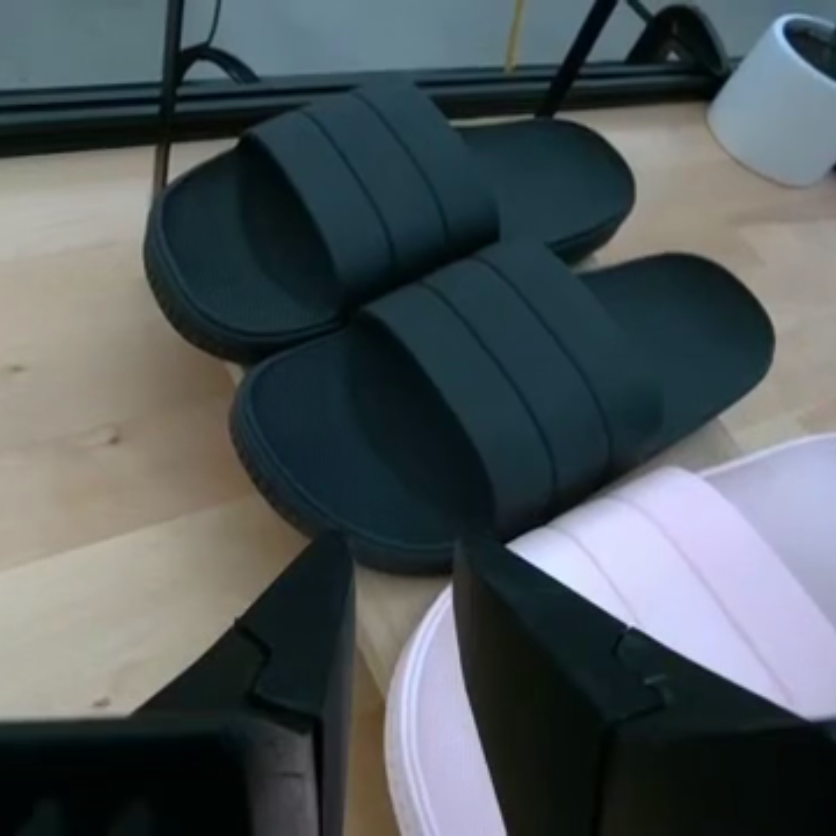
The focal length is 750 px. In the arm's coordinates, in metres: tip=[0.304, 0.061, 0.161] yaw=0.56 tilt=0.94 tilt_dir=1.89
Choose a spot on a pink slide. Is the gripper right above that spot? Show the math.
Pink slide: pixel (751, 558)
Going straight down, the gripper lands at: (208, 741)
Error right in the picture ≈ 0.133 m
Error up in the picture ≈ 0.038 m
Picture right, in the arm's axes = (cos(yaw), sin(yaw)) = (cos(0.56), sin(0.56)) = (0.847, 0.531)
Picture up, in the arm's axes = (-sin(yaw), cos(yaw)) = (-0.531, 0.847)
Move = error right × picture right + error up × picture up = 0.133 × (0.847, 0.531) + 0.038 × (-0.531, 0.847) = (0.092, 0.103) m
Target = tip + move = (0.304, 0.061) + (0.092, 0.103) = (0.396, 0.164) m
Distance to move = √(0.092² + 0.103²) = 0.138 m
Lined up (within 0.02 m)? 0.138 ≥ 0.02, so no
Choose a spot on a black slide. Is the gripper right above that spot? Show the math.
Black slide: pixel (430, 428)
Going straight down, the gripper lands at: (208, 741)
Error right in the picture ≈ 0.052 m
Error up in the picture ≈ 0.087 m
Picture right, in the arm's axes = (cos(yaw), sin(yaw)) = (cos(0.56), sin(0.56)) = (0.847, 0.531)
Picture up, in the arm's axes = (-sin(yaw), cos(yaw)) = (-0.531, 0.847)
Move = error right × picture right + error up × picture up = 0.052 × (0.847, 0.531) + 0.087 × (-0.531, 0.847) = (-0.002, 0.101) m
Target = tip + move = (0.304, 0.061) + (-0.002, 0.101) = (0.302, 0.162) m
Distance to move = √((-0.002)² + 0.101²) = 0.101 m
Lined up (within 0.02 m)? 0.101 ≥ 0.02, so no
